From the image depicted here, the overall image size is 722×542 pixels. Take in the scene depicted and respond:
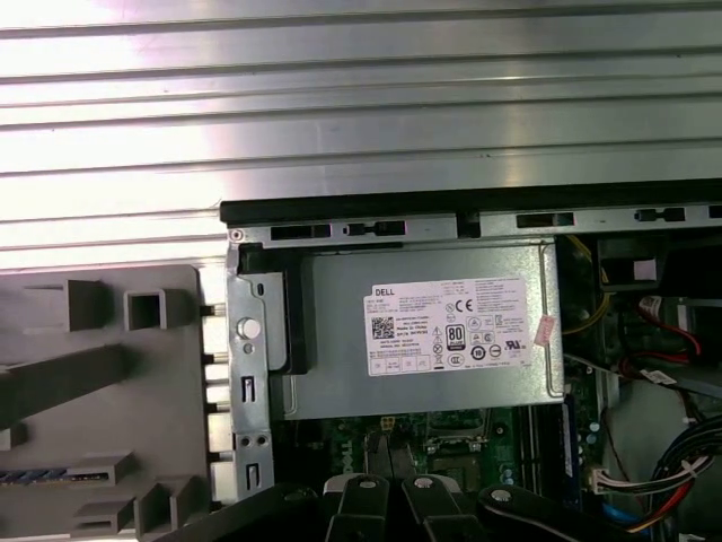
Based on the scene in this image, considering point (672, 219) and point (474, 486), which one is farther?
point (474, 486)

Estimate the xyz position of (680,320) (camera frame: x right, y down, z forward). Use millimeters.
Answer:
(216, 29, 297)

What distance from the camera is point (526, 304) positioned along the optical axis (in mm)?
212

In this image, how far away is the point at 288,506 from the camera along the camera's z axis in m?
0.097

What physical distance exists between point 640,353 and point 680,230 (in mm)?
127

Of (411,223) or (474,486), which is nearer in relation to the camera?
(411,223)

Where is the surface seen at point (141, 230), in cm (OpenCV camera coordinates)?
(-18.1, -3.8, 36.9)

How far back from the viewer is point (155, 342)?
0.360 metres

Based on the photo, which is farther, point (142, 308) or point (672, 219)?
point (142, 308)

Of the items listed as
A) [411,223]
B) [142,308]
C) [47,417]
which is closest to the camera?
[411,223]

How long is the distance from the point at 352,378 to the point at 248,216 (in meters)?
0.088

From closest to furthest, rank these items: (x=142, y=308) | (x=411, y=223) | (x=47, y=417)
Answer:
1. (x=411, y=223)
2. (x=142, y=308)
3. (x=47, y=417)

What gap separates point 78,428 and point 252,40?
0.349 m

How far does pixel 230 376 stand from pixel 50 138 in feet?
1.020

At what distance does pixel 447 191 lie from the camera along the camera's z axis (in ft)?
0.669

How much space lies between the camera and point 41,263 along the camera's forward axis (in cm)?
36.7

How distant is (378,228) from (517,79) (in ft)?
0.855

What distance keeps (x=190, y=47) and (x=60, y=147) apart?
0.448 feet

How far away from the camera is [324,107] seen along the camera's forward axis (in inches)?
14.73

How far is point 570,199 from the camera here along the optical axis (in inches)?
8.03

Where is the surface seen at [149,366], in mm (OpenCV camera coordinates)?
(-170, 72, 359)

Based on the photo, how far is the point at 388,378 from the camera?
211mm

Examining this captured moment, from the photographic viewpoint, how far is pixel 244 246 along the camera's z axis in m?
0.202
